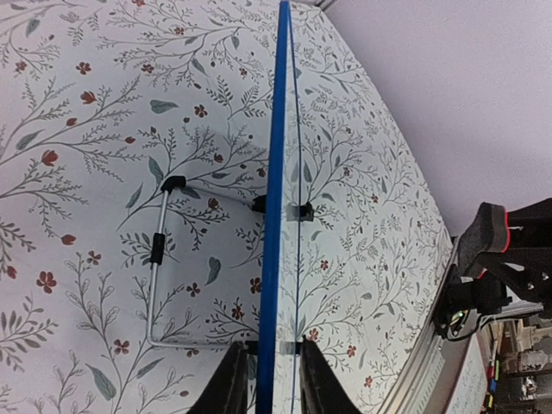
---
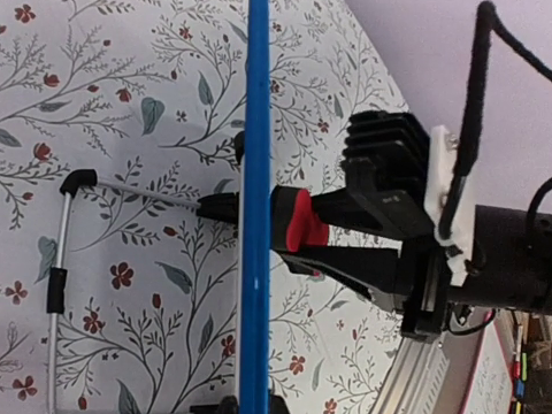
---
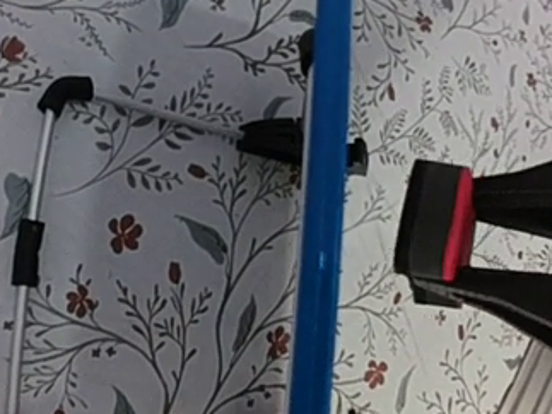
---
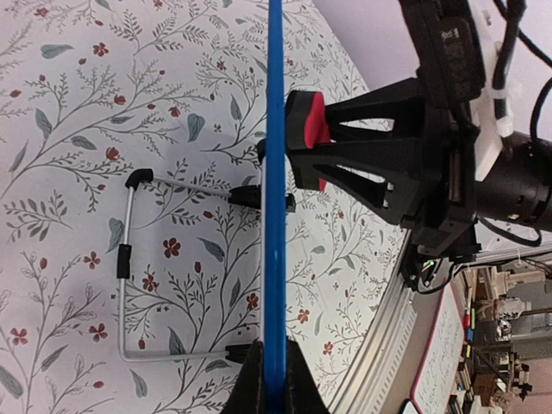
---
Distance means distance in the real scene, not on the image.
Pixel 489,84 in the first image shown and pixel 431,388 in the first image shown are 64.9cm apart.
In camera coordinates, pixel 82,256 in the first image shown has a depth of 20.1cm.
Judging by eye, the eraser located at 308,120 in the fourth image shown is 15.4cm from the camera.
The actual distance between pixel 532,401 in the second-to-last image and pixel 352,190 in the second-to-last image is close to 25.2cm.
